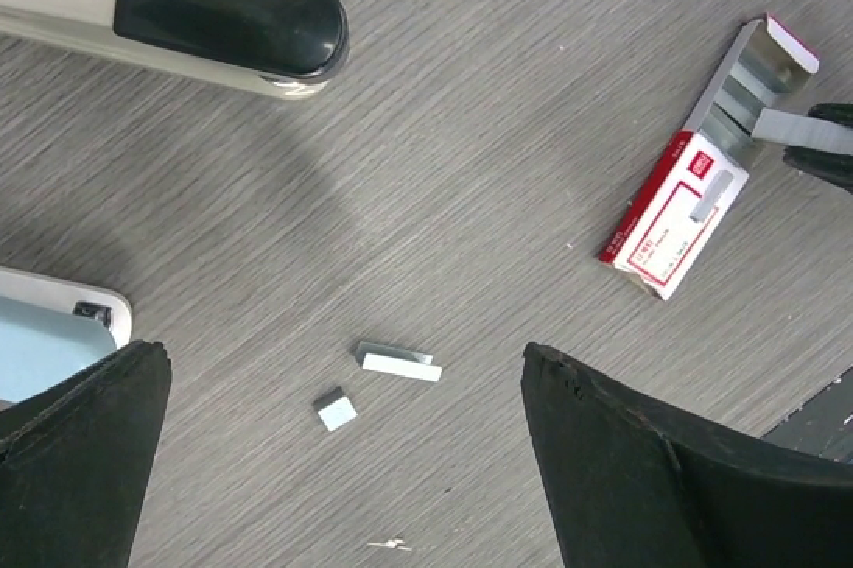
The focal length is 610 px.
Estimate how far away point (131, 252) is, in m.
0.234
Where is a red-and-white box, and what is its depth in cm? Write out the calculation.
Location: (695, 182)
Edge pixels: (633, 279), (789, 33)
Size in the image = sqrt((789 - 633)^2 + (279 - 33)^2) = 291 px
Physical size: about 12.3 cm
Depth = focal length * physical size / size in the image = 610 * 12.3 / 291 = 25.8 cm
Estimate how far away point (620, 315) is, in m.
0.294
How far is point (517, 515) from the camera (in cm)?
31.5
